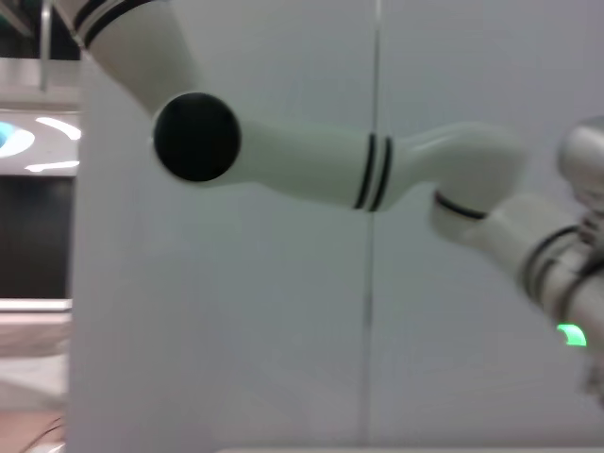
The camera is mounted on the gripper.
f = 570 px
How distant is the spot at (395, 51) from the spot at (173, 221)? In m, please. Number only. 0.337
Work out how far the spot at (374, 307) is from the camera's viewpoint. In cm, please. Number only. 69.6
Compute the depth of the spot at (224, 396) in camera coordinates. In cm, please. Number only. 67.4
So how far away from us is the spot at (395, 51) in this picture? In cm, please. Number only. 69.7
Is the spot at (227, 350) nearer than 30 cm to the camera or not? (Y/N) N
